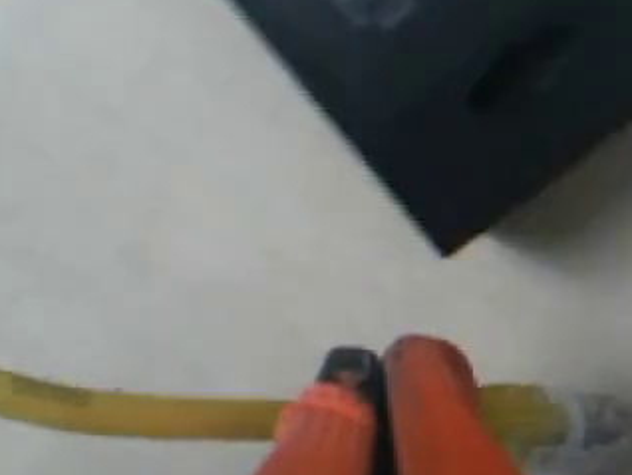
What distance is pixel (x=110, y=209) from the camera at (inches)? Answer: Approximately 6.8 inches
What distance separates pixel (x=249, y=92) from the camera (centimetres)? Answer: Approximately 16.1 centimetres
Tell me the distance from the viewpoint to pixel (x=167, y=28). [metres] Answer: Approximately 0.162 metres
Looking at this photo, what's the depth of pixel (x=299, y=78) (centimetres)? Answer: Approximately 13.1 centimetres
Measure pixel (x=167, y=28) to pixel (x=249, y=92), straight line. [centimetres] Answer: Approximately 1.7 centimetres
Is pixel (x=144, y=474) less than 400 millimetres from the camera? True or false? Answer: True
